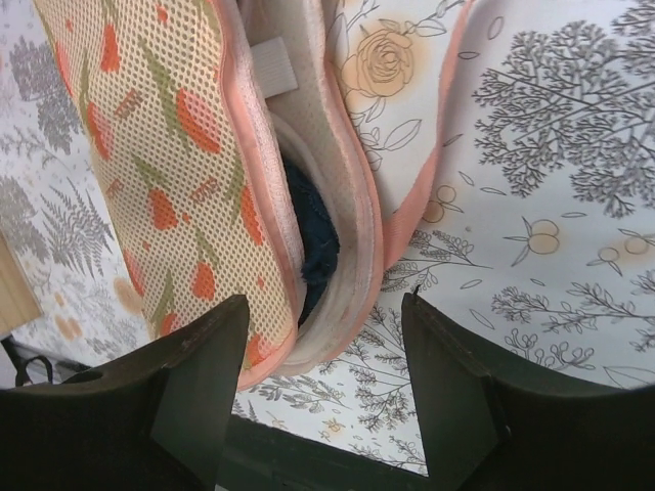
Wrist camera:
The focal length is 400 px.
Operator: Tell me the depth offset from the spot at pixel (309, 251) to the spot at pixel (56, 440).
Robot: -0.125 meters
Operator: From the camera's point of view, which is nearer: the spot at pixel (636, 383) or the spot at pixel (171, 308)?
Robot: the spot at pixel (636, 383)
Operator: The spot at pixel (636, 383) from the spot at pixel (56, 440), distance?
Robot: 0.198 meters
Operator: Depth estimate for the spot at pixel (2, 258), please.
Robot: 0.500 meters
